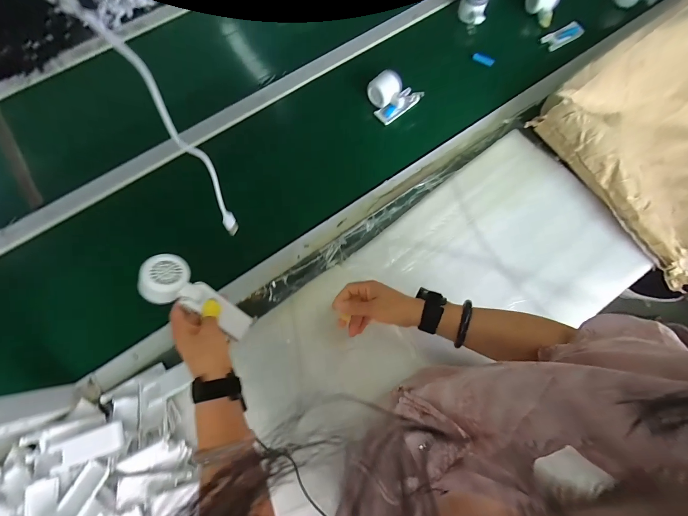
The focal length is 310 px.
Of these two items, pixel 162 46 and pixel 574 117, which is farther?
pixel 162 46

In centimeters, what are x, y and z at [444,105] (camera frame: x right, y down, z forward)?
(26.0, -39.4, 79.5)

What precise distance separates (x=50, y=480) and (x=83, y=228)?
427 millimetres

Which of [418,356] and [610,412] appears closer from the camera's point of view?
[610,412]

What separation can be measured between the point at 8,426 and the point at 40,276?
0.292 m

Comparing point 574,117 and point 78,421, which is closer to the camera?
point 78,421

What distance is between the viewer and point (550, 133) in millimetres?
619

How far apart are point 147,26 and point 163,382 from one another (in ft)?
2.642

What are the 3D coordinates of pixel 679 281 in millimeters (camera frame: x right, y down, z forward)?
(633, 45, 579)

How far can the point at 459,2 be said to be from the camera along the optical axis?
73.5cm

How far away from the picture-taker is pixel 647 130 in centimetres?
64.6

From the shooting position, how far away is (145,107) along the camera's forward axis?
748 millimetres

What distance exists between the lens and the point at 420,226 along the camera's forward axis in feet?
1.994

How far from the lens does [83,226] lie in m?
0.611

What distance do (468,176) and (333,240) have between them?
0.301 m

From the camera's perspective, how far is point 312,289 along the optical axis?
1.902ft

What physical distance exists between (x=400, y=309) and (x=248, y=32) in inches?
31.83

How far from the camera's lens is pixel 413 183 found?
2.069 ft

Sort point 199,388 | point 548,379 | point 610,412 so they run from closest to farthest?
1. point 610,412
2. point 548,379
3. point 199,388

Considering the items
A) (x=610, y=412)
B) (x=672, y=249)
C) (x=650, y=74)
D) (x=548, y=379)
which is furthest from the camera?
(x=650, y=74)

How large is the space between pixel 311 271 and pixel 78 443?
44.4 centimetres

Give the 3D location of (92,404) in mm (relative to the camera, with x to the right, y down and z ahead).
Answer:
(-411, 239, 502)

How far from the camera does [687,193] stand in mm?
599
